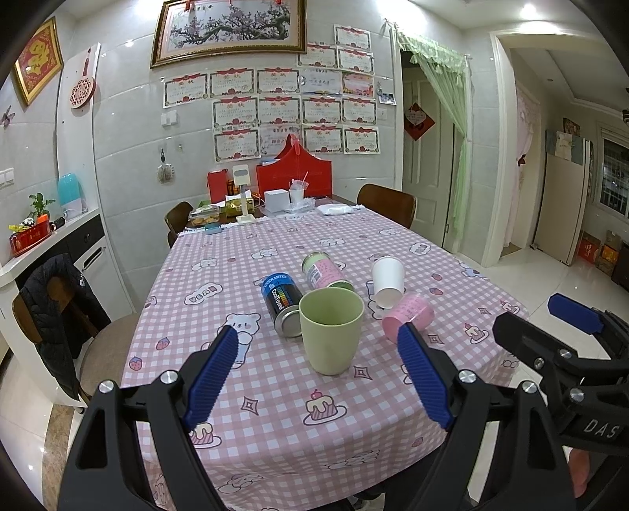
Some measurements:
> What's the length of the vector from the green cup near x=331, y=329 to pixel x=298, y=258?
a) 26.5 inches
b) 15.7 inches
b
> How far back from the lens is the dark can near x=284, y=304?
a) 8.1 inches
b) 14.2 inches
b
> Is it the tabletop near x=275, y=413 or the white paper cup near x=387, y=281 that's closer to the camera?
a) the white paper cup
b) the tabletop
b
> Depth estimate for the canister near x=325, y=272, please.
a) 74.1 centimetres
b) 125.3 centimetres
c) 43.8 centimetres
c
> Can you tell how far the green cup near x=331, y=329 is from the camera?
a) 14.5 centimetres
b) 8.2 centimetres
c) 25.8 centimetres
c
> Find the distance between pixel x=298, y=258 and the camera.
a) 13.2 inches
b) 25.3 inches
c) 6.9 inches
b
